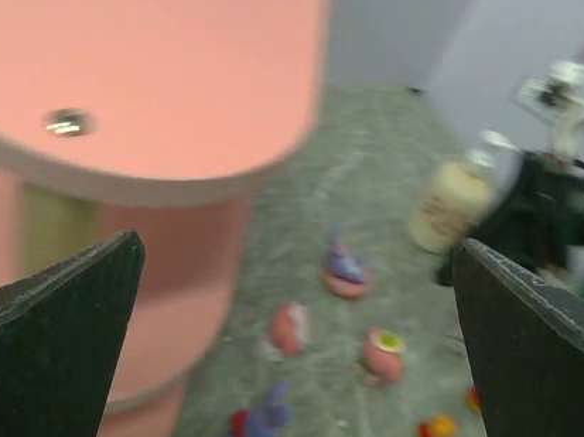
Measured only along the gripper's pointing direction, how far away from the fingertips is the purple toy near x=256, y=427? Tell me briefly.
Looks like 55 millimeters.
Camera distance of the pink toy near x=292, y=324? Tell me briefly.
Maybe 540 millimeters.
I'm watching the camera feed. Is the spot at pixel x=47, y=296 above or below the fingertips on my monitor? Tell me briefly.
The spot at pixel x=47, y=296 appears below the fingertips in the photo.
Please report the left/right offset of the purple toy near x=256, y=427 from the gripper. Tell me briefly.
About 46 millimeters to the left, I think.
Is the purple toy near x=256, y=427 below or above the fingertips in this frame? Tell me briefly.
The purple toy near x=256, y=427 appears below the fingertips in the frame.
